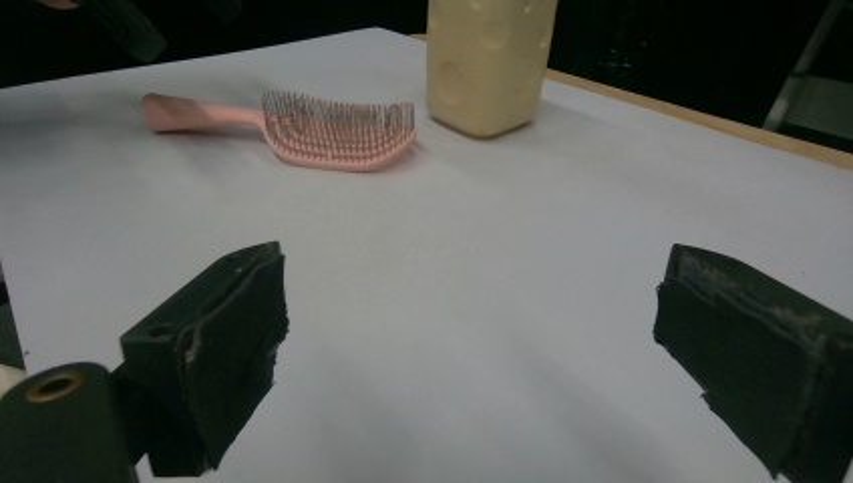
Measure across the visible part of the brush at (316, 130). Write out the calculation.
Actual span ≈ 21.6 cm
Edge pixels: (144, 114), (410, 140)
Span in pixels = √((410 - 144)² + (140 - 114)²) = 267 px
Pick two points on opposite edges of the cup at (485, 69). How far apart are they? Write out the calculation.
Actual span ≈ 9.7 cm
Edge pixels: (427, 69), (546, 69)
Span in pixels = 546 - 427 = 119 px
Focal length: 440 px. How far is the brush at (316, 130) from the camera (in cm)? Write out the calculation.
Depth = focal length · actual span / span in pixels = 440 · 21.6 / 267 = 35.6 cm
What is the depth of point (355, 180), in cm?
31.2
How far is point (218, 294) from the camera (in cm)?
6.8
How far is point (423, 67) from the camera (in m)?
0.525
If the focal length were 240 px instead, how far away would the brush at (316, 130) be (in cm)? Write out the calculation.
Depth = focal length · actual span / span in pixels = 240 · 21.6 / 267 = 19.4 cm
